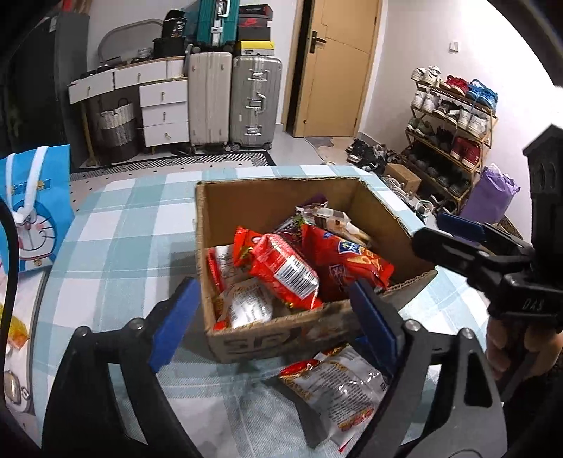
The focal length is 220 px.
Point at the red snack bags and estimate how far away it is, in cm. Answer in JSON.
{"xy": [291, 271], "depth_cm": 15.1}
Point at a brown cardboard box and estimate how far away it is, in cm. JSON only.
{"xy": [281, 333], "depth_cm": 13.0}
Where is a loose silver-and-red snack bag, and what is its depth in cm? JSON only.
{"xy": [337, 384], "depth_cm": 13.2}
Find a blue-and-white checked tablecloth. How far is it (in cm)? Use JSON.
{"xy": [116, 240], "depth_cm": 26.3}
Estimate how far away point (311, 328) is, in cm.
13.7
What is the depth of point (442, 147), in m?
1.26
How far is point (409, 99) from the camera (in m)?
1.70
